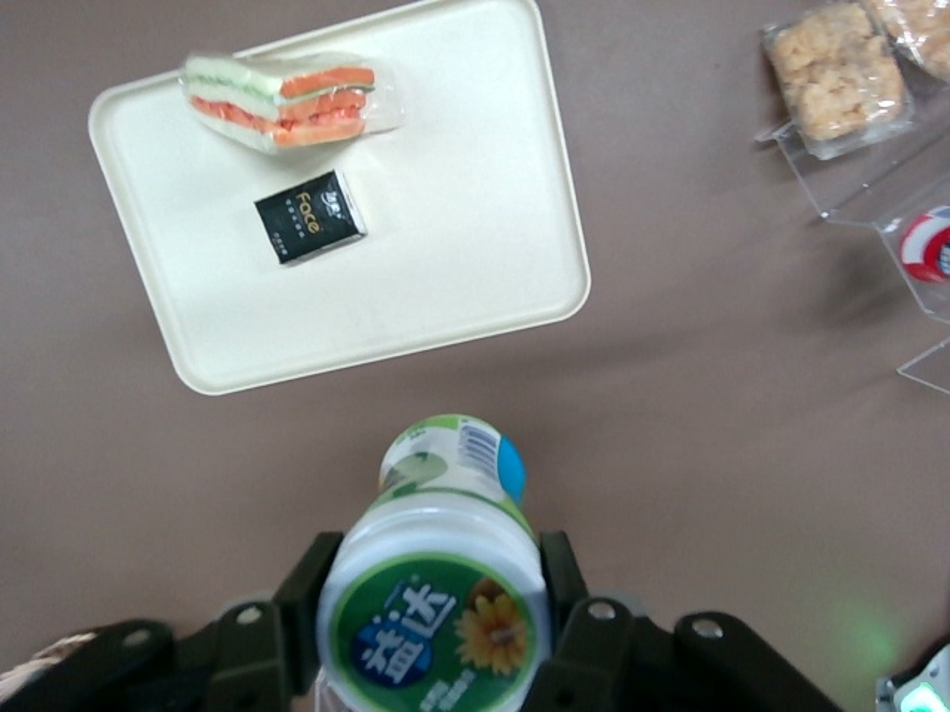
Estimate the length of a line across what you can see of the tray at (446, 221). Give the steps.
True span ≈ 38.6 cm
Edge pixels: (127, 240), (564, 144)
Span in the image = sqrt((564 - 127)^2 + (240 - 144)^2) = 447 px
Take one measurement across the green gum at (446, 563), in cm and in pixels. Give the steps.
True span ≈ 4.6 cm
Edge pixels: (333, 563), (541, 563)
Span in the image = 541 - 333 = 208 px
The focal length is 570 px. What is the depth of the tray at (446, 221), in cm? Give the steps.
Depth = focal length * true span / span in the image = 570 * 38.6 / 447 = 49.2 cm
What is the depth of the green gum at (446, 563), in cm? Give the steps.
Depth = focal length * true span / span in the image = 570 * 4.6 / 208 = 12.6 cm
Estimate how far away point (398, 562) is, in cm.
12.1
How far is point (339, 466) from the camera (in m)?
0.543
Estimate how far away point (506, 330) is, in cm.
50.0
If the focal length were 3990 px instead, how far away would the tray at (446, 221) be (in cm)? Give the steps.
Depth = focal length * true span / span in the image = 3990 * 38.6 / 447 = 344.6 cm
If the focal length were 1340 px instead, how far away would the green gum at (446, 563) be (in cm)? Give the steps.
Depth = focal length * true span / span in the image = 1340 * 4.6 / 208 = 29.6 cm
